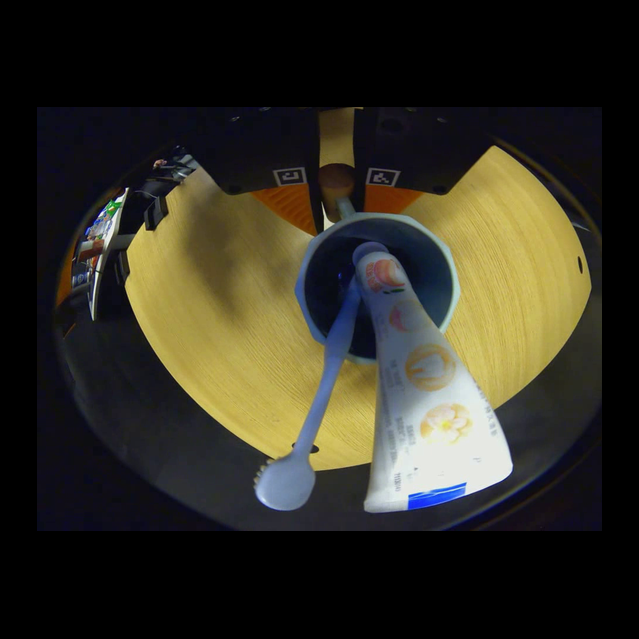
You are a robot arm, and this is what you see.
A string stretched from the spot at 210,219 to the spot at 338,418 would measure 40.0 centimeters.
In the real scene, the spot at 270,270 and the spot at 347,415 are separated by 24.9 centimeters, point to point.
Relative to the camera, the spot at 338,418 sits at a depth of 24.4 centimeters.
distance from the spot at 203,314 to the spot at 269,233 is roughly 16.7 centimeters
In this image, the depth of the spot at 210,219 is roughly 22.4 centimeters.
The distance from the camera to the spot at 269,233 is 21.4 centimeters.
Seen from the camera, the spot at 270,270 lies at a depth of 22.2 centimeters.
